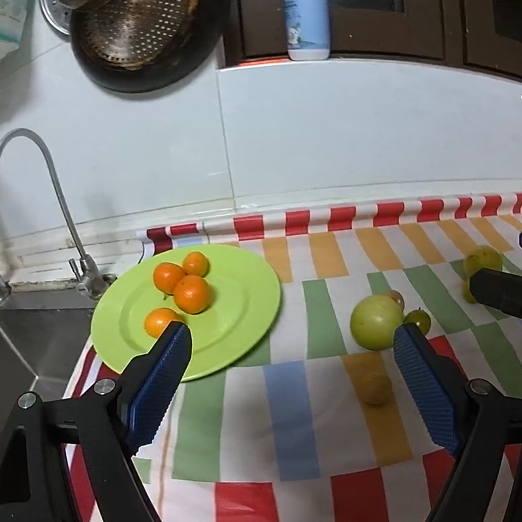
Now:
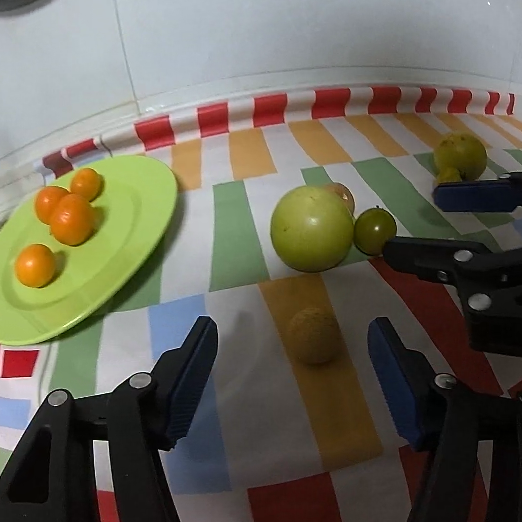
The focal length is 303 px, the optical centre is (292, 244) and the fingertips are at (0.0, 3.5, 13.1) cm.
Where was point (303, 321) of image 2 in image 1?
[368, 380]
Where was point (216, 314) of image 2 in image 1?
[312, 373]
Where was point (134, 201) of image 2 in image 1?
[242, 287]
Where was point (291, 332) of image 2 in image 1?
[361, 386]
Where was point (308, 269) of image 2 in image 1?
[373, 348]
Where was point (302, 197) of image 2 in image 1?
[374, 304]
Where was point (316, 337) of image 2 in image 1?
[376, 389]
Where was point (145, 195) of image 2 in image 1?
[251, 283]
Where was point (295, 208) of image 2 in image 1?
[368, 310]
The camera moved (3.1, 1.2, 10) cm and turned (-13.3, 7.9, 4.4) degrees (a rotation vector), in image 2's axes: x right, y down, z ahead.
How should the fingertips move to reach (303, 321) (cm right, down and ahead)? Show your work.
Match in image 1: (368, 380)
Lens distortion: too large to triangulate
Depth by eye ≈ 13.5 cm
Right of the camera = (x - centre x) × depth / focal length = (303 - 292) × 13.5 / 303 = 0.5 cm
Down from the camera = (y - centre y) × depth / focal length = (321 - 244) × 13.5 / 303 = 3.4 cm
Offset = (right, down, depth) - fingertips = (0.5, 3.4, 13.5) - (0.0, 3.5, 13.1) = (0.5, -0.1, 0.4) cm
Between the fingers? yes
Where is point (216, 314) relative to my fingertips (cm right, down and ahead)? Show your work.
Match in image 1: (312, 373)
Lens distortion: too large to triangulate
Depth by eye ≈ 16.2 cm
Right of the camera ≈ -4.2 cm
Down from the camera ≈ 3.9 cm
Offset = (right, down, depth) - fingertips = (-4.2, 3.9, 16.2) - (0.0, 3.5, 13.1) = (-4.2, 0.4, 3.1) cm
Between the fingers? no
